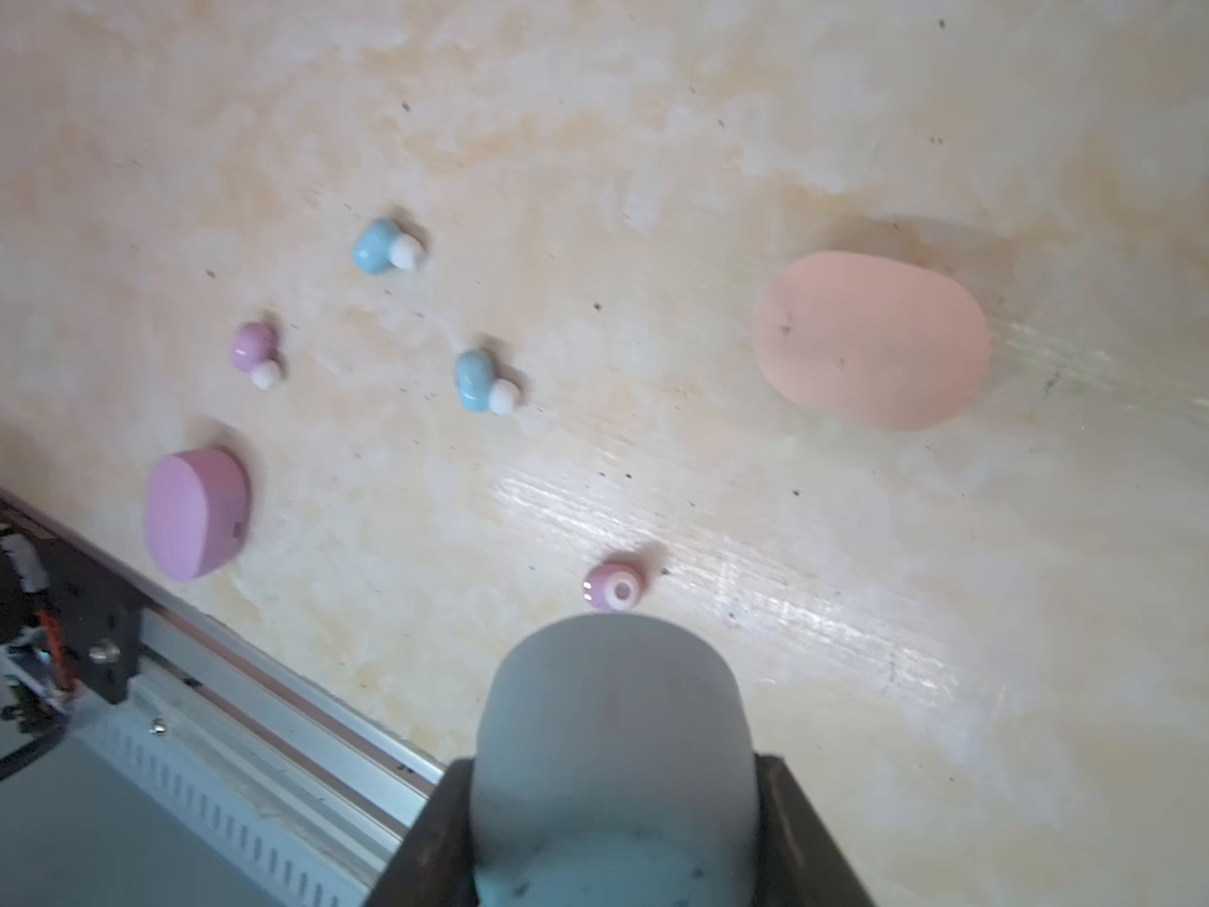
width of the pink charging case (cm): 4.7
